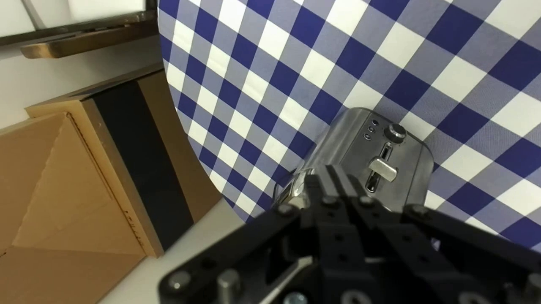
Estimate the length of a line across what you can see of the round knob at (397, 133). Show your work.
Real size ≈ 2.6 cm
Opposite edges: (387, 127), (404, 138)
Size in pixels = sqrt((404 - 387)^2 + (138 - 127)^2) = 20 px
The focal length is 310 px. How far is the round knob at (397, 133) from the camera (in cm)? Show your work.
Depth = focal length * real size / size in pixels = 310 * 2.6 / 20 = 40.3 cm
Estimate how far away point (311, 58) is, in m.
0.472
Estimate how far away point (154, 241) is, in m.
1.029
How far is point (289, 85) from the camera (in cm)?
51.2
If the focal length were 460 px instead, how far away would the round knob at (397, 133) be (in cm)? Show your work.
Depth = focal length * real size / size in pixels = 460 * 2.6 / 20 = 59.8 cm
